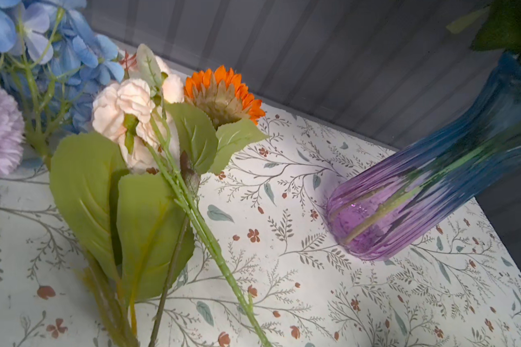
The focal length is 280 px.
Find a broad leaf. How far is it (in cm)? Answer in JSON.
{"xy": [89, 165], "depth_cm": 20.5}
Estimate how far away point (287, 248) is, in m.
0.321
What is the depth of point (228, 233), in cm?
29.7
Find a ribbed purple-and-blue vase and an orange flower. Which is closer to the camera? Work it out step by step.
Ribbed purple-and-blue vase: pixel (517, 128), depth ≈ 22.0 cm
Orange flower: pixel (217, 90), depth ≈ 30.9 cm
Comparison: 22.0 < 30.9
Answer: ribbed purple-and-blue vase
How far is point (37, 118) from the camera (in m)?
0.208
